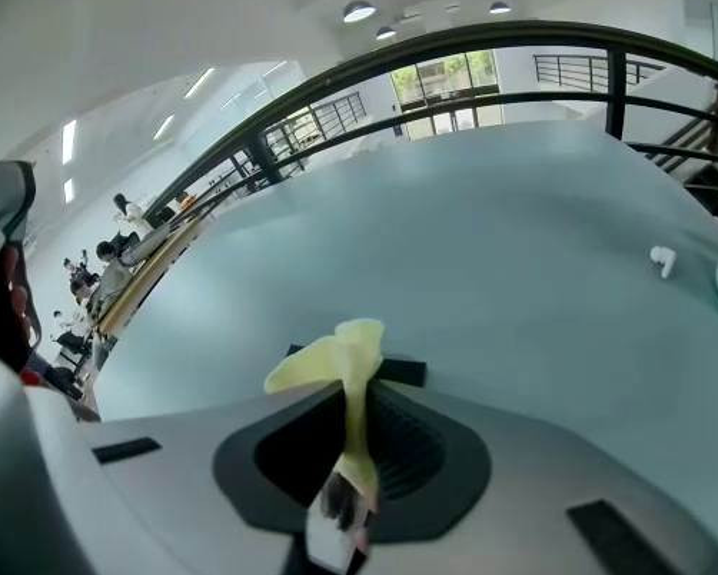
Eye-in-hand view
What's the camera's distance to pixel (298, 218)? 38.9cm.
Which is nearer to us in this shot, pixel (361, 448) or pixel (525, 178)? Pixel (361, 448).
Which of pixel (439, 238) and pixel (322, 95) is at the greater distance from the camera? Pixel (322, 95).
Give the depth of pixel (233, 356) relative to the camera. 21.1cm.
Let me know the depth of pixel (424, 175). 32.8cm.
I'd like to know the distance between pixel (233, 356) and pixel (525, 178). 43.6cm.
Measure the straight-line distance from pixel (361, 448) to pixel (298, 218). 38.2cm.
